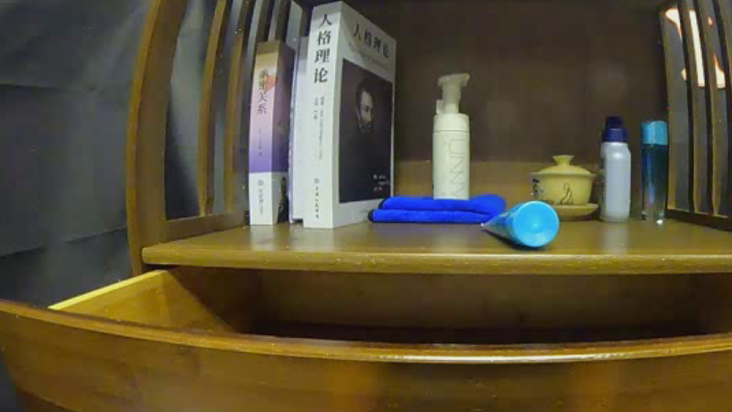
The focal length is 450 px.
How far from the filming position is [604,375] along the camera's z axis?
0.379ft

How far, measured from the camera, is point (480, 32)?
60.7 cm

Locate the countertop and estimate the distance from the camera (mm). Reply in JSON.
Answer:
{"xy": [675, 251], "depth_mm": 251}

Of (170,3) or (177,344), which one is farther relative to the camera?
(170,3)

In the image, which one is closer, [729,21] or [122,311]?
[122,311]

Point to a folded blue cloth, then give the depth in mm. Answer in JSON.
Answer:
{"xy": [437, 208], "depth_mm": 476}

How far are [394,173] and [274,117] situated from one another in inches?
8.56

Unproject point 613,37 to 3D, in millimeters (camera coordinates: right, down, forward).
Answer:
(348, -307, 557)

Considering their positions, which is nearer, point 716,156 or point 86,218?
point 716,156

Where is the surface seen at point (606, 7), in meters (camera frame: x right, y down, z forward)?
(0.337, -0.364, 0.549)

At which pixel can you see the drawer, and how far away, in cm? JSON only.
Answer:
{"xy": [474, 409], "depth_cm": 12.5}

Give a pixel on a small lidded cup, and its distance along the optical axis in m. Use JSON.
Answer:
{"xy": [561, 181], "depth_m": 0.463}

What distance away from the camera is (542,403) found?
4.73 inches

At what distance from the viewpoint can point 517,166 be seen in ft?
1.990

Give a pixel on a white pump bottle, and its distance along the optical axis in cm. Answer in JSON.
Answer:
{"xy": [449, 141], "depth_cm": 51.6}

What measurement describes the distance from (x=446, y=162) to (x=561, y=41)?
0.297m

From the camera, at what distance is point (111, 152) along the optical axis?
0.863 meters

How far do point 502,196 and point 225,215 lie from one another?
37.4 cm

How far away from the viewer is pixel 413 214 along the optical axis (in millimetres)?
476

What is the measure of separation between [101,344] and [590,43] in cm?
68.9

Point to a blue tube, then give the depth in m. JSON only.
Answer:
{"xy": [523, 223], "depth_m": 0.277}

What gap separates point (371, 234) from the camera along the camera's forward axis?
382 mm

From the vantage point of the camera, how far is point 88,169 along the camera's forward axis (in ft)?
2.689
